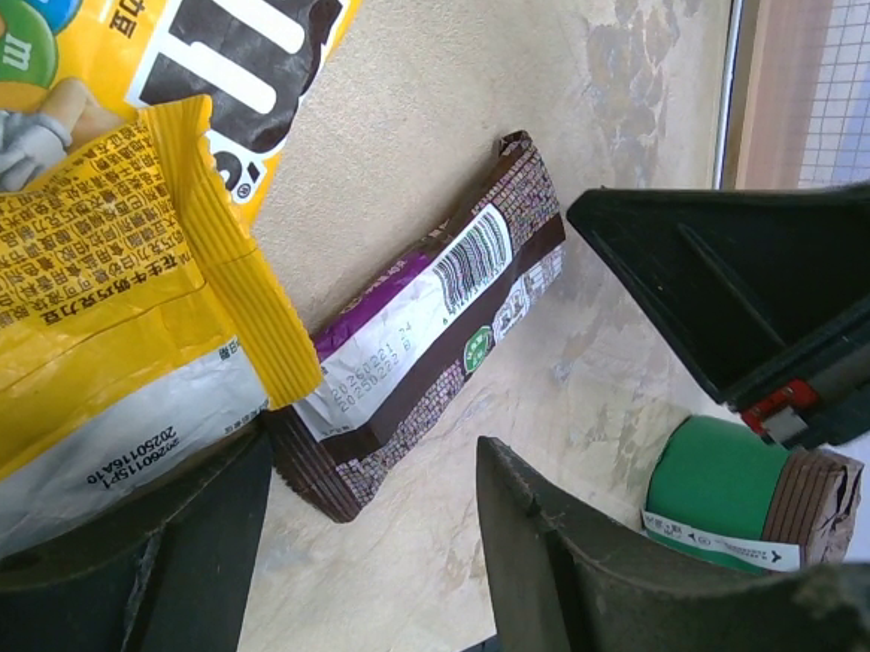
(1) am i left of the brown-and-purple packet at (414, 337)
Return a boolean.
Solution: true
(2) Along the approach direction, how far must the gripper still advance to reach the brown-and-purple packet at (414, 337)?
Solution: It's 3.0 centimetres.
